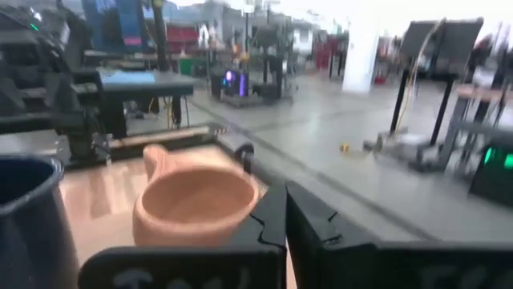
The navy mug at (38, 255), left or right of the fingertips, and how much? Tell me briefly. -> Roughly 13.7 cm to the left.
how far do I still have to push forward to be even with the navy mug at (38, 255)
Tell me briefly. -> Around 2.0 cm to go.
